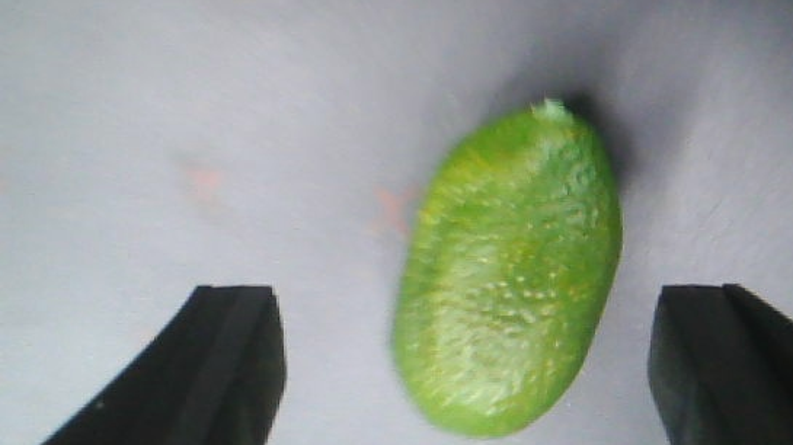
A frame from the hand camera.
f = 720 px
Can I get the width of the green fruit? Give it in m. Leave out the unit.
0.048
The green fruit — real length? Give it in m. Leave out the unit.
0.080
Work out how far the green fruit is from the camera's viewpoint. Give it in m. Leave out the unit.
0.161
